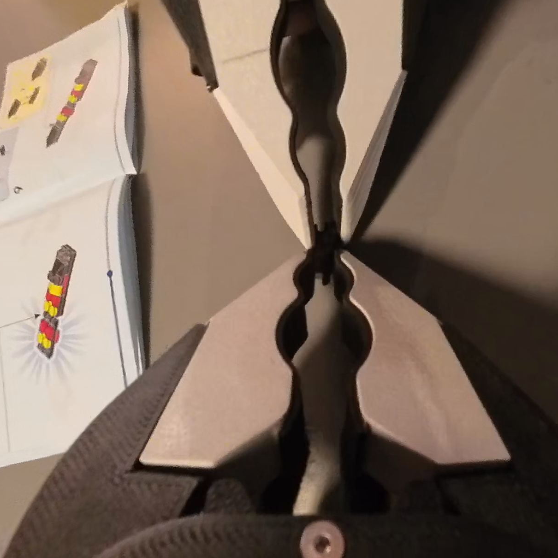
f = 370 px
### In this photo, does the surface at (39, 362) lie less than 10 in from the point the shot was taken from? (Y/N)
Y.

### Relative to the camera, is the surface at (435, 45) nearer than the surface at (257, 163)? (Y/N)
N.

### is the surface at (278, 434) nearer to camera compared to the surface at (54, 279)
(Y/N)
Y.

### Along the viewing direction, how far away is the surface at (267, 466)? In inches, please.
It's about 2.7 in away.

### How far is it from the surface at (278, 434) over to the surface at (54, 279)? In inches, please.
Around 6.7 in.

### Give me the depth of the surface at (39, 257). In inches, please.
Depth: 8.0 in.

### If you stretched a string from the surface at (39, 362) straight to the surface at (435, 45), how long would it be? In inches, please.
About 9.4 in.

### Q: distance between the surface at (257, 163) and the surface at (267, 466)? In inches, please.
Looks like 4.0 in.

